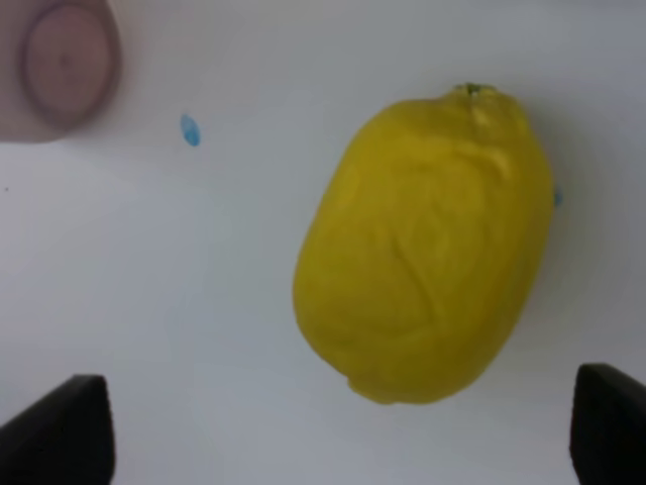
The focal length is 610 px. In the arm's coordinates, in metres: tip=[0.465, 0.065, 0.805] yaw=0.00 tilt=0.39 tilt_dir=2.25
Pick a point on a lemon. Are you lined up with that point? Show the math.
Lemon: pixel (424, 244)
Where the gripper would land: (374, 357)
Gap right in the image: about 0.012 m
Gap up in the image: about 0.028 m
Image right, in the arm's axes = (cos(yaw), sin(yaw)) = (cos(0.00), sin(0.00)) = (1.000, 0.000)
Image up, in the arm's axes = (-sin(yaw), cos(yaw)) = (0.000, 1.000)
Move = gap right * image right + gap up * image up = 0.012 * (1.000, 0.000) + 0.028 * (0.000, 1.000) = (0.012, 0.028) m
New position = tip + move = (0.465, 0.065) + (0.012, 0.028) = (0.477, 0.093) m
Distance to move = sqrt(0.012^2 + 0.028^2) = 0.030 m
Lined up (within 0.02 m)? 0.030 >= 0.02, so no
